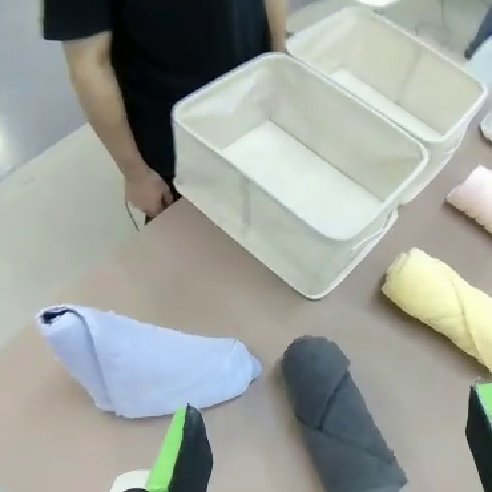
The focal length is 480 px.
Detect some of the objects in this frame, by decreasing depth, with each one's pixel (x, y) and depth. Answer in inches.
- beige fabric storage bin: [430, 95], 31.2 in
- beige fabric storage bin: [285, 160], 29.1 in
- light blue folded towel: [128, 367], 16.8 in

